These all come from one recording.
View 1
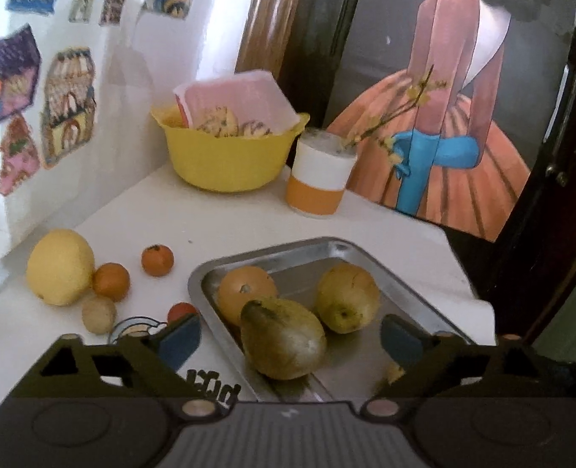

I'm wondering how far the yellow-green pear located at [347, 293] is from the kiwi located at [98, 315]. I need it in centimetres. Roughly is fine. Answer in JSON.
{"estimate_cm": 18}
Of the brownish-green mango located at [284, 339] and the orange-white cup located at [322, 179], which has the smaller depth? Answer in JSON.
{"estimate": "brownish-green mango"}
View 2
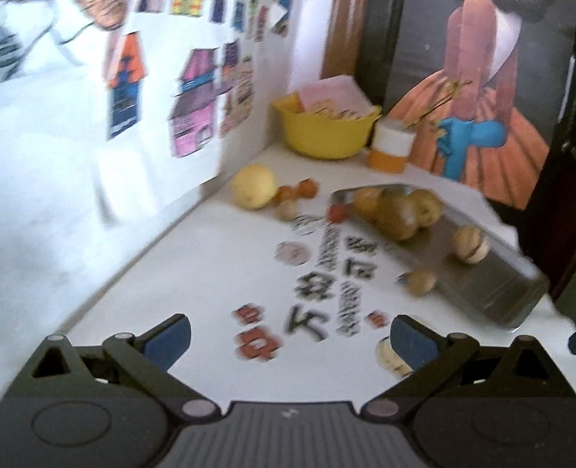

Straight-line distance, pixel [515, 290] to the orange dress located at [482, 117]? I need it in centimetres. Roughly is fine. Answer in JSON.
{"estimate_cm": 70}
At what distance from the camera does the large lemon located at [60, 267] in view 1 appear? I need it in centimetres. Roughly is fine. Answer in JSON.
{"estimate_cm": 18}
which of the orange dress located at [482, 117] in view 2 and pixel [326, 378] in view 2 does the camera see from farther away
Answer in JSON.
{"estimate": "orange dress located at [482, 117] in view 2"}
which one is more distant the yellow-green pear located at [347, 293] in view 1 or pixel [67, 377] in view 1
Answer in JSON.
{"estimate": "yellow-green pear located at [347, 293] in view 1"}
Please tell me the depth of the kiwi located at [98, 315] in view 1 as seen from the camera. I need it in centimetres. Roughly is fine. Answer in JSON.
{"estimate_cm": 18}
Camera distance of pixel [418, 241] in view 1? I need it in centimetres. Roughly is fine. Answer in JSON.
{"estimate_cm": 45}
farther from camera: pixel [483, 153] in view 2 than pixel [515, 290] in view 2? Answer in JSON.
{"estimate": true}
